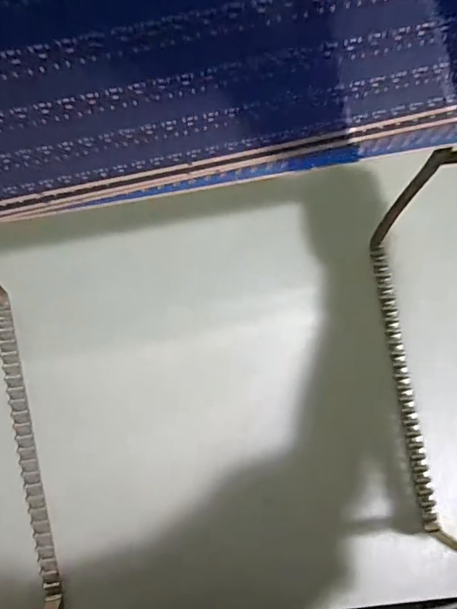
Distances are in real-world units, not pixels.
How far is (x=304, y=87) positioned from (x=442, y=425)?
0.42 meters

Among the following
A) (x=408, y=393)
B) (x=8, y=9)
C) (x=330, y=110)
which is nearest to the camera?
(x=8, y=9)

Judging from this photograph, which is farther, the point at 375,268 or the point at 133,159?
the point at 375,268

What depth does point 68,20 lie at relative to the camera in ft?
0.68

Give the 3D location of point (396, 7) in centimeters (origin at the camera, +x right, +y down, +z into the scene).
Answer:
(7.4, -12.6, 23.8)

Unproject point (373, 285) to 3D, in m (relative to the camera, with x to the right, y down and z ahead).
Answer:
(0.174, -0.014, 0.571)

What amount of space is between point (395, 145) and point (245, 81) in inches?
6.58

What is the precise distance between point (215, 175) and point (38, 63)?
0.16 meters

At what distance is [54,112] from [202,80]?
0.245ft

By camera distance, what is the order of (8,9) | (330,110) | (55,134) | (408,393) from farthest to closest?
(408,393) → (330,110) → (55,134) → (8,9)

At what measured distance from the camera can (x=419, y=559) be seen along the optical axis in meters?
0.48

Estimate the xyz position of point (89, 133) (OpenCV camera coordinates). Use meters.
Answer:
(-0.076, -0.088, 0.271)

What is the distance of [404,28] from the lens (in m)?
0.25

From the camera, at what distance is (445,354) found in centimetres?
54.0

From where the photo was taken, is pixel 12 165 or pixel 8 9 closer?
pixel 8 9

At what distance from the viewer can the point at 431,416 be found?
0.54m

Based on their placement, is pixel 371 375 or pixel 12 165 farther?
pixel 371 375

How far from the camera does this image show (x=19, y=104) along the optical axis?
9.39 inches

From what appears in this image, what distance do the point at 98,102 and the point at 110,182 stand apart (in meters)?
0.08

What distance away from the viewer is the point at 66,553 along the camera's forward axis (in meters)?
0.45

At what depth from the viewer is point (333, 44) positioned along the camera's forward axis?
250 millimetres

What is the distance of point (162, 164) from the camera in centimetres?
31.5

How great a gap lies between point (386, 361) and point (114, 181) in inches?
14.93
